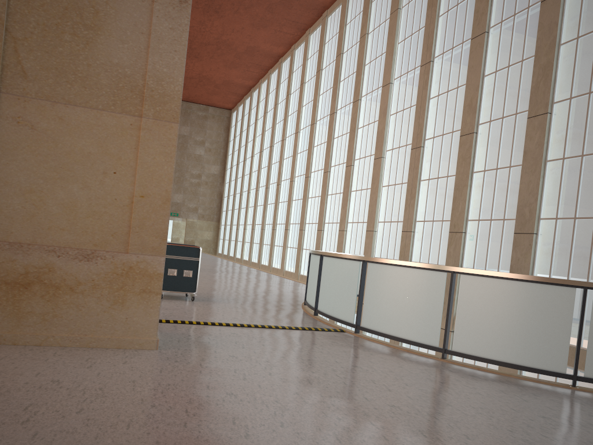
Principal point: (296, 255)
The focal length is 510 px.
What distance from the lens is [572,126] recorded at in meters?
14.1

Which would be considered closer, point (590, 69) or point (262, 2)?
point (590, 69)

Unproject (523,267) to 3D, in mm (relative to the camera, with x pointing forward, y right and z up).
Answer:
(15114, 6687, -350)

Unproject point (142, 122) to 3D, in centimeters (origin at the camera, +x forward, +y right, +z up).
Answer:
(775, -232, 202)

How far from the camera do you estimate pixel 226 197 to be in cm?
6030

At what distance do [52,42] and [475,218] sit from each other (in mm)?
14186

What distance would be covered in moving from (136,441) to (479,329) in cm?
672

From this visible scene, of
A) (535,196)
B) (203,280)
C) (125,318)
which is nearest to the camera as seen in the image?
(125,318)

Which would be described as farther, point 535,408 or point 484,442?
point 535,408

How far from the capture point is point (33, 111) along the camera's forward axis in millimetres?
7290

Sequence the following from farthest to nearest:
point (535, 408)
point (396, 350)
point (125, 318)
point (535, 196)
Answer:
point (535, 196), point (396, 350), point (125, 318), point (535, 408)

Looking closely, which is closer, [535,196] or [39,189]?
[39,189]

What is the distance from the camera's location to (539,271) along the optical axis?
14721mm

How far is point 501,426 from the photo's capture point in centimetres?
600

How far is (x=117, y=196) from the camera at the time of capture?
7711 millimetres

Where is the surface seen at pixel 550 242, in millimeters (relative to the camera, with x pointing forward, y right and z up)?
(14444, 7158, 384)

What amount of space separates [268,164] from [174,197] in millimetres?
21042

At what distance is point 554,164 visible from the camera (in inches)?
574

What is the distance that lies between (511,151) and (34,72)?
13.9 m

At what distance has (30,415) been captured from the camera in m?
4.79

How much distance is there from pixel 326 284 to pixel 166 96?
22.5 ft

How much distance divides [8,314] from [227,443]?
446 centimetres

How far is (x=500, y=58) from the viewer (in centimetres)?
1716
